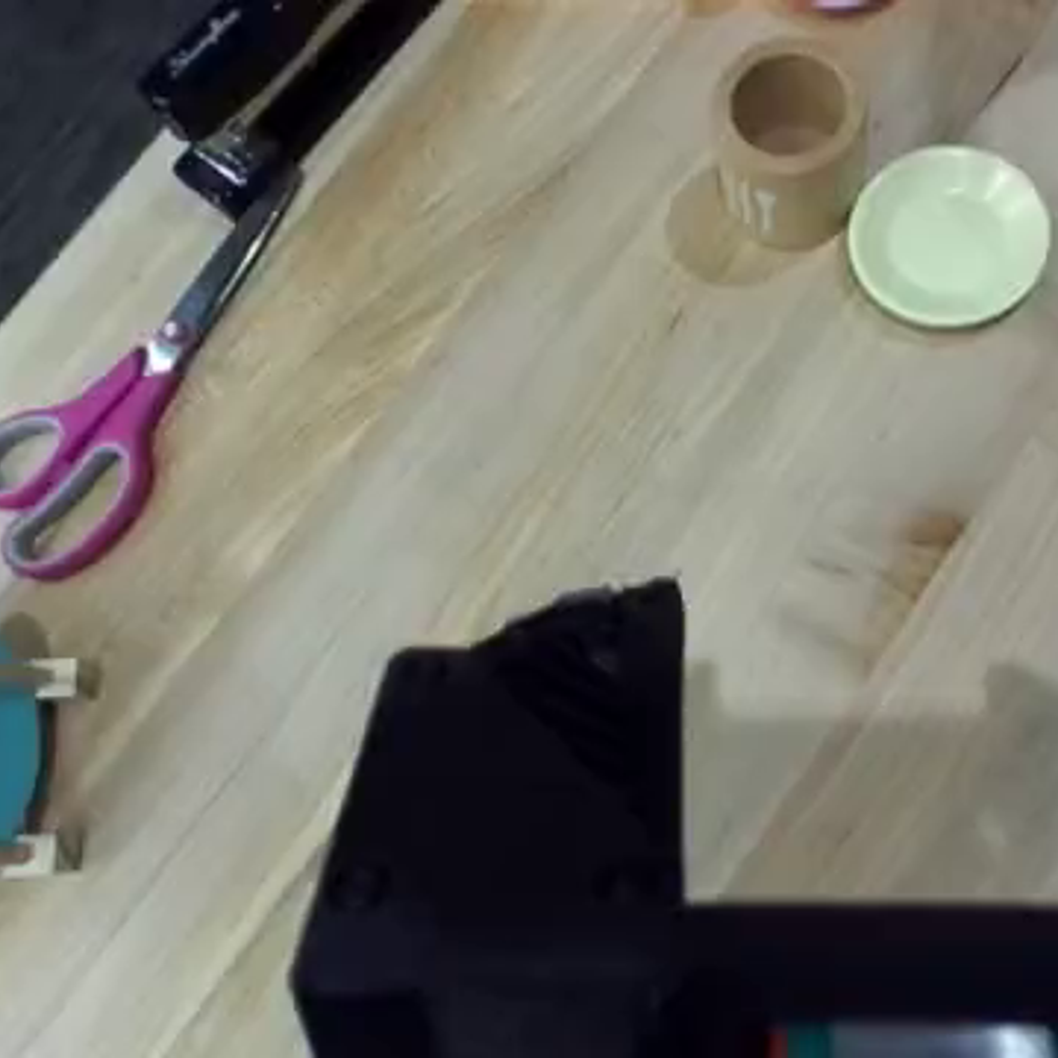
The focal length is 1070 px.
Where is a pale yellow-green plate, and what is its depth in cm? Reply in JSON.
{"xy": [950, 221], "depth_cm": 43.6}
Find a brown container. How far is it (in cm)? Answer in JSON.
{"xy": [789, 101], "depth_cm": 42.4}
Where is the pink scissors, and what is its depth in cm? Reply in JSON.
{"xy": [101, 427], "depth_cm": 45.2}
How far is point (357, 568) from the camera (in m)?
0.436
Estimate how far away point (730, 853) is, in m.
0.394
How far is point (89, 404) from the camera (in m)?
0.455
